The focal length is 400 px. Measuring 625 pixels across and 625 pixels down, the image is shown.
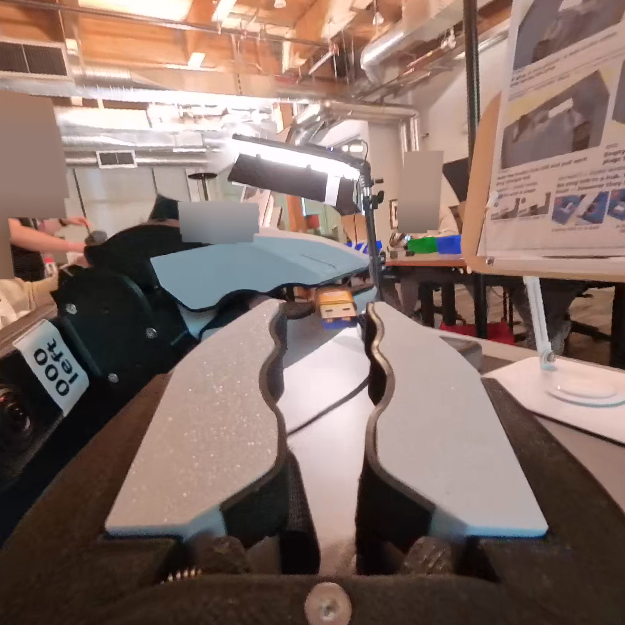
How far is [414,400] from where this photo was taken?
0.086 m

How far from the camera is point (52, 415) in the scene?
171 mm

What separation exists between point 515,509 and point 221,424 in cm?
5.5

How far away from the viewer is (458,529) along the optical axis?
2.38 inches

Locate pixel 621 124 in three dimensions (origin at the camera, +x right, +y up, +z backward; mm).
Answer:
(298, 178, -386)

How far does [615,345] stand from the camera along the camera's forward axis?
5.987 ft

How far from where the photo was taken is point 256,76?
194.92 inches

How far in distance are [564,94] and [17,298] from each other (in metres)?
1.261

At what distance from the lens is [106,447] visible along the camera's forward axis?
76 millimetres

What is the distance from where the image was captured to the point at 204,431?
7.9cm

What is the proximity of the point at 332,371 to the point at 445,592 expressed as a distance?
0.597 metres

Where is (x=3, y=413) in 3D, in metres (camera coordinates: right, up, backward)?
(-0.111, -0.038, -0.148)

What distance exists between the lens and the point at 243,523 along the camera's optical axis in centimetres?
6.7

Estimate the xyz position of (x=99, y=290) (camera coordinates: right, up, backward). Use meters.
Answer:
(-0.097, 0.009, -0.189)

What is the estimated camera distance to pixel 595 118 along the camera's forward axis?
0.408 meters

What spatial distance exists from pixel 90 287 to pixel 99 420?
0.221 ft
